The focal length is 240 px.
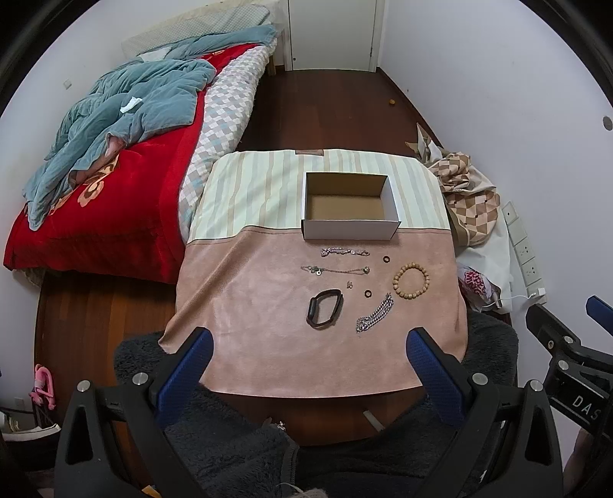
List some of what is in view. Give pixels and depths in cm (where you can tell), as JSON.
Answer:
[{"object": "chunky silver chain", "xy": [375, 318]}, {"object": "black band", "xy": [323, 308]}, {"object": "bed", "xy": [106, 184]}, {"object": "cloth-covered table", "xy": [248, 315], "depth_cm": 40.7}, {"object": "wooden bead bracelet", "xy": [410, 281]}, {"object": "empty white cardboard box", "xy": [350, 229], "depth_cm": 43.3}]

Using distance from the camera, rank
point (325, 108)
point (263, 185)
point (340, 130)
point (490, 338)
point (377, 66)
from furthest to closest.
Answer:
1. point (377, 66)
2. point (325, 108)
3. point (340, 130)
4. point (263, 185)
5. point (490, 338)

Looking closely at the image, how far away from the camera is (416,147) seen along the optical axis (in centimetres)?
96.4

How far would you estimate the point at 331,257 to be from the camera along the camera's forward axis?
453 millimetres

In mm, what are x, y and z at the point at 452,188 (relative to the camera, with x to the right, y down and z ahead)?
(580, -289, 789)

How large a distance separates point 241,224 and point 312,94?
1.655 meters

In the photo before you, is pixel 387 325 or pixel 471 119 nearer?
pixel 387 325

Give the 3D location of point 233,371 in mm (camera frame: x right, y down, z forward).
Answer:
(-130, 195, 364)

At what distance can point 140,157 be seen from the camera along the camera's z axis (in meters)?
0.535

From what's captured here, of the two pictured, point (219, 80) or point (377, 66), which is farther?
point (377, 66)

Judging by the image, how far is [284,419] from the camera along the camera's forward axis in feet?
2.295

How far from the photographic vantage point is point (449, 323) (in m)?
0.387

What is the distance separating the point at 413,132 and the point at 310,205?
1342 mm

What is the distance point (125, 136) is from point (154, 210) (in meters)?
0.432

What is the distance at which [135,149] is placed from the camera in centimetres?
56.7

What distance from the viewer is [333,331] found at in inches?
15.53

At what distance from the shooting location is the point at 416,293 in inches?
16.31

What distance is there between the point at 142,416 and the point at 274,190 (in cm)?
51.3
